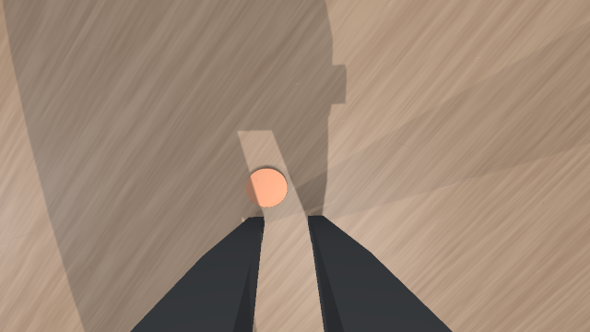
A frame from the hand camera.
So how far away from us is the coin near x=266, y=187 in this picture, in m?
The camera is 0.172 metres from the coin near x=266, y=187.
From where this photo was taken, how far away is the spot at x=572, y=308, in m?
Roughly 0.204 metres from the viewpoint.
Which object, the spot at x=562, y=305 or the spot at x=555, y=96, has more distance to the camera?
Farther: the spot at x=562, y=305
Compute the depth of the spot at x=584, y=320 in camera coordinates. Answer in m.
Roughly 0.207 metres.
Which is further off, the spot at x=495, y=101 or the spot at x=559, y=304?
The spot at x=559, y=304 is deeper.
